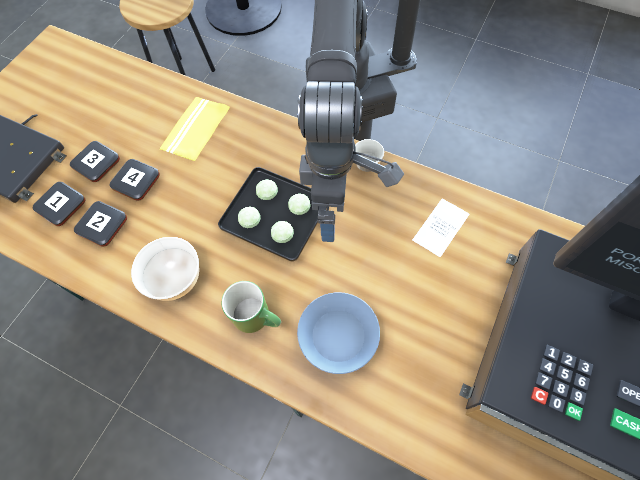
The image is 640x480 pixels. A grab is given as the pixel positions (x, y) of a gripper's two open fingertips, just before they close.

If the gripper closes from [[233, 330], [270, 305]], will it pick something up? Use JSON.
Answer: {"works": true}

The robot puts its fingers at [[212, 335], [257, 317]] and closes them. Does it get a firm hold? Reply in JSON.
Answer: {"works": false, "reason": "finger_hits_object"}

